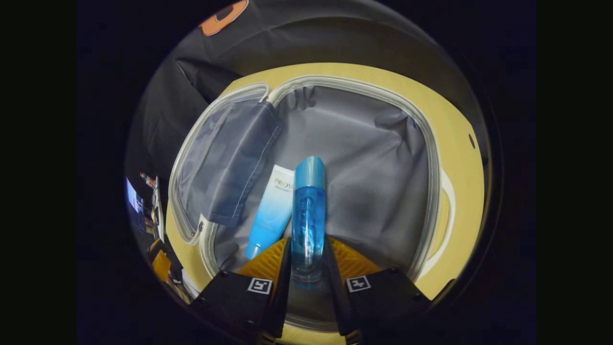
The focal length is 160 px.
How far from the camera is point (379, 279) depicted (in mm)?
64

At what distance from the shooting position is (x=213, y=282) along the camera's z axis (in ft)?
0.205

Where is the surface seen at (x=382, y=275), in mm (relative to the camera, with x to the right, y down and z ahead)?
(45, 55, 66)

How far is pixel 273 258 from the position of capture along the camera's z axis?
101 millimetres

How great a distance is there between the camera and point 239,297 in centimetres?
5.5

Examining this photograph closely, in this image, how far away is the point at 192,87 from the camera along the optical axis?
1.012 feet

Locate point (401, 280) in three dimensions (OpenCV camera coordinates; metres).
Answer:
(0.054, 0.057, 0.057)

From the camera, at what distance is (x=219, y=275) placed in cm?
6.9

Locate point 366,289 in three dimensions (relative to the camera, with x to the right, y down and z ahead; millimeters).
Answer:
(33, 59, 59)

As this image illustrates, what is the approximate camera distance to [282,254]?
108 mm

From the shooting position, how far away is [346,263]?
3.52 inches

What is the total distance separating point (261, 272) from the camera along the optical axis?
0.084 meters
